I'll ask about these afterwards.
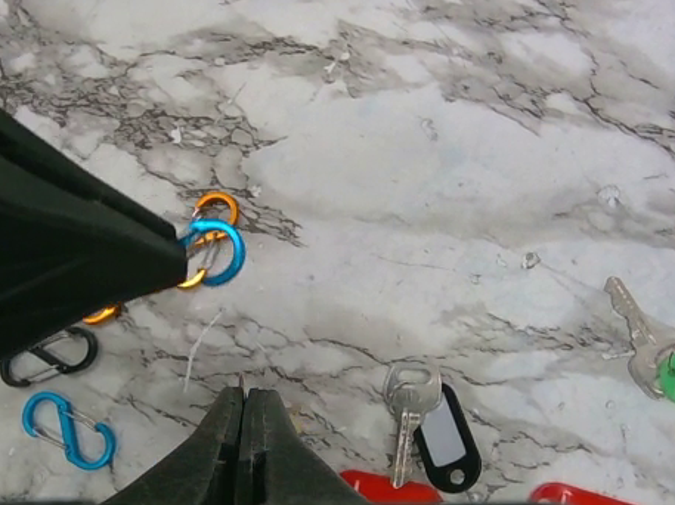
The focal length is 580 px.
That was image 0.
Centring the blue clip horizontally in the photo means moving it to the right.
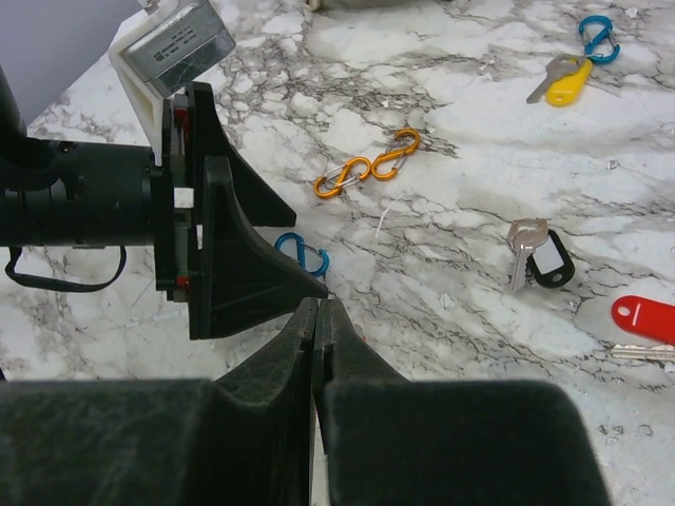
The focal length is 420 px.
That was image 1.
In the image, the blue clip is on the right.
